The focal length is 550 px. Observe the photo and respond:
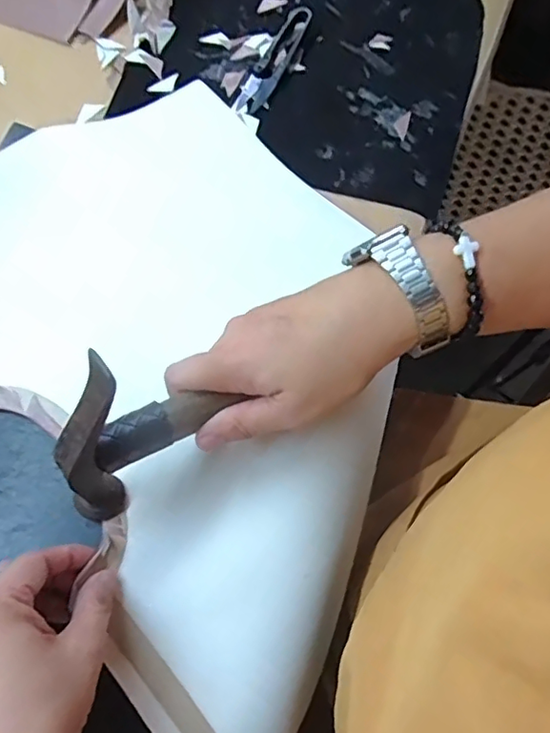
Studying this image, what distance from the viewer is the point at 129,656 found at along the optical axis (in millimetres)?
287

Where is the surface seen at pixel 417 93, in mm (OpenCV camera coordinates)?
(110, -205, 477)

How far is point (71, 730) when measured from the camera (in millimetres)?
219

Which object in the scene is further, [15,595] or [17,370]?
[17,370]

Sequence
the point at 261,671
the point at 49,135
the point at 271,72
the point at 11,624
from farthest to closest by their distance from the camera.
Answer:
the point at 271,72
the point at 49,135
the point at 261,671
the point at 11,624

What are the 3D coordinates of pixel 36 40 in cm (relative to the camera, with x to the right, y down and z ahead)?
(-19.1, -25.2, 49.1)

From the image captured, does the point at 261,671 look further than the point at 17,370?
No

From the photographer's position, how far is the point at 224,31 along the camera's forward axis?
1.646 ft

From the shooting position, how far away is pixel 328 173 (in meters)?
0.45

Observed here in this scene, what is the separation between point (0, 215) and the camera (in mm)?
400

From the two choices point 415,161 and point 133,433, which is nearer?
point 133,433

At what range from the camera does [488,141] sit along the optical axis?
94.9cm

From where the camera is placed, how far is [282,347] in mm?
283

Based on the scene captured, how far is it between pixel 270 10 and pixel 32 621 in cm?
49.8

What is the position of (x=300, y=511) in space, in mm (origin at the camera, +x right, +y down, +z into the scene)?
(16, 93, 333)

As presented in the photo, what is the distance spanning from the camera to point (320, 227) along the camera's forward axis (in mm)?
413

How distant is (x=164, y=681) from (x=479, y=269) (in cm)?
27.4

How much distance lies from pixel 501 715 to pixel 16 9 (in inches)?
23.29

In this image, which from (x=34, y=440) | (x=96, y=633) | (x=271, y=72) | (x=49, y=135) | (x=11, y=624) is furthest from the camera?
(x=271, y=72)

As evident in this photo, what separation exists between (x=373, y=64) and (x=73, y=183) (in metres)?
0.26

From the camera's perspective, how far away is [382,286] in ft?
0.92

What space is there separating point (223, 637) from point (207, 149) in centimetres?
34.8

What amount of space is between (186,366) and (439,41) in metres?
0.37
